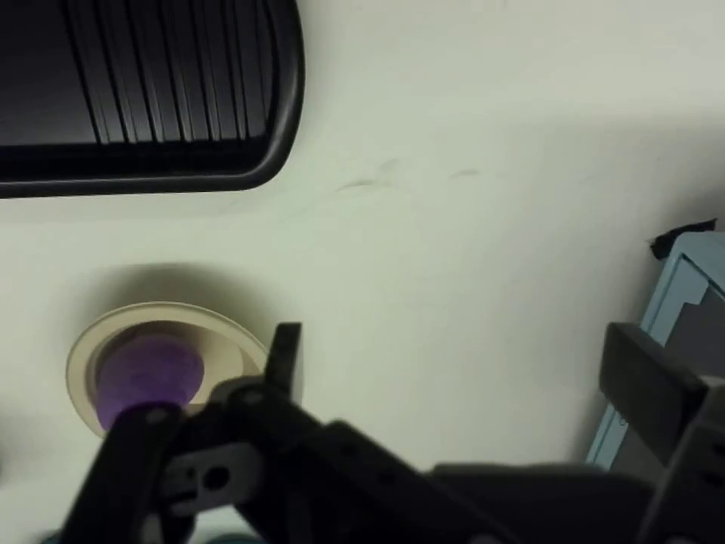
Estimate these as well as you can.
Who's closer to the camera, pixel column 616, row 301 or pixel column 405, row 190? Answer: Pixel column 405, row 190.
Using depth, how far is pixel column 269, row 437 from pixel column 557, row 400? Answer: Around 42.8 cm.
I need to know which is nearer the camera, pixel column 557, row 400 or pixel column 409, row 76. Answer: Pixel column 409, row 76.
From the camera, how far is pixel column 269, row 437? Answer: Around 10.1 cm.
